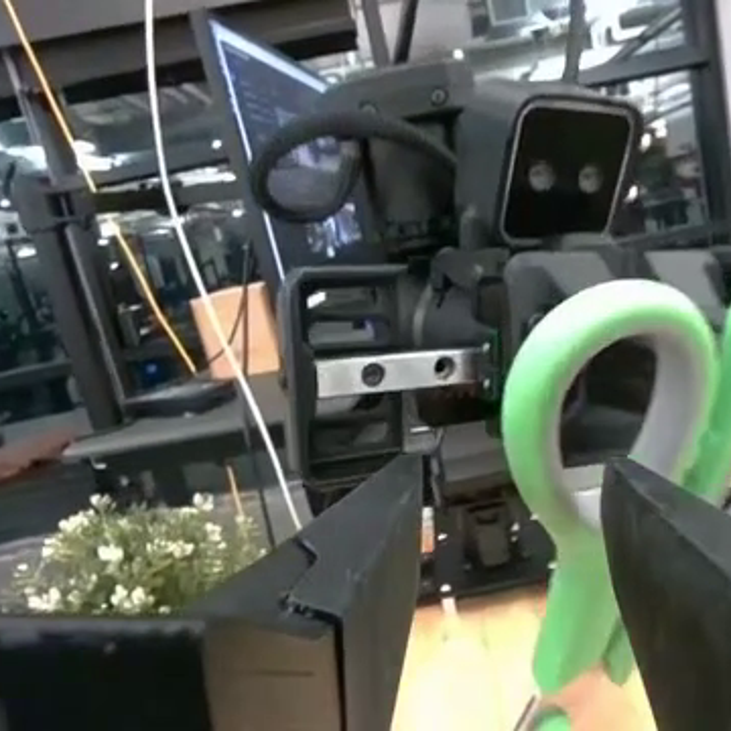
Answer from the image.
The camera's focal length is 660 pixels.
Quick one: is the scissors leftward of the tool tip? Answer in JSON.
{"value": false}
How far does the arm still need to advance before the fingertips are even with the scissors in centimetres? Answer in JSON.
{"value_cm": 1.8}
For the scissors, give the up-or-down offset from the gripper's boresight in the wrist image. (Unit: centimetres) Answer in JSON. Count down as positive.
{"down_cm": -1.3}
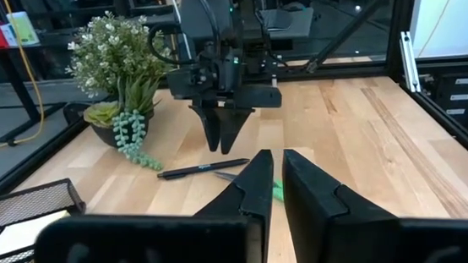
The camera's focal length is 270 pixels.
Quick one: is the black pen leftward of the tool tip? Answer in JSON.
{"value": true}
How far does the arm still need to advance before the fingertips are even with the black pen in centimetres? Answer in JSON.
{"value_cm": 26.8}
For the organizer at (19, 206), give the up-or-down offset from the gripper's boresight in the wrist image. (Unit: centimetres) Answer in JSON. Count down as positive.
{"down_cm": 17.3}
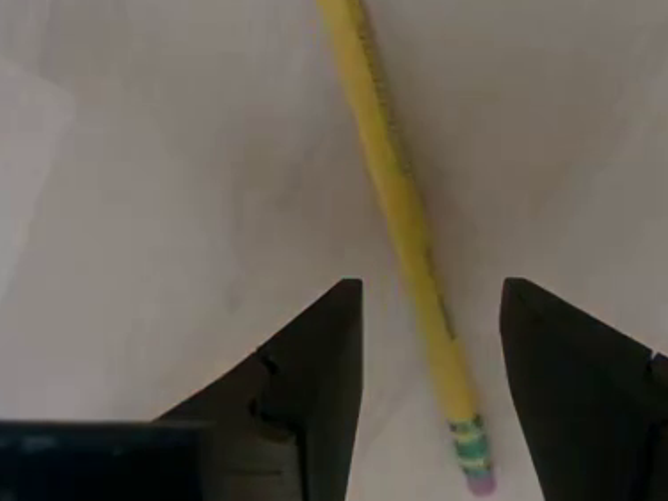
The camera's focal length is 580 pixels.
How far does the arm still need to advance before the fingertips are even with the yellow pencil in centimetres? Answer in JSON.
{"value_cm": 1.5}
For the yellow pencil, give the up-or-down offset from the gripper's boresight in the wrist image. (Unit: centimetres) Answer in JSON. Use signs: + is down.
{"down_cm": -0.4}
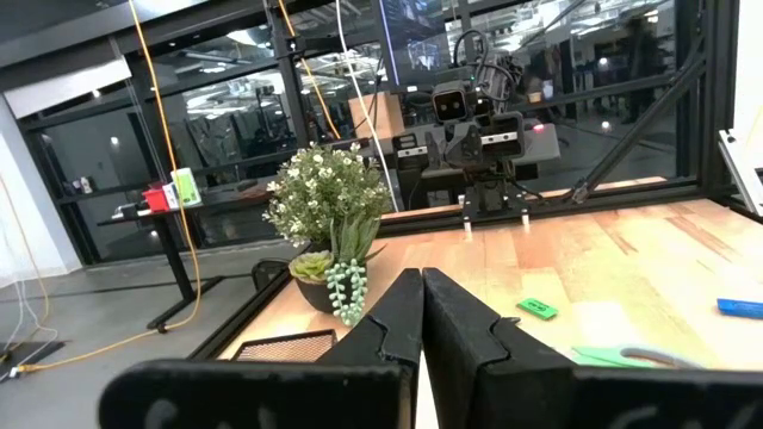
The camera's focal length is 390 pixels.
How far does the arm still need to advance before the fingertips are even with the scissors in centimetres? Answer in JSON.
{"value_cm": 18.0}
For the scissors, give the up-or-down offset from the gripper's boresight in the wrist image. (Unit: centimetres) Answer in JSON. Positive means down.
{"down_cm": 17.3}
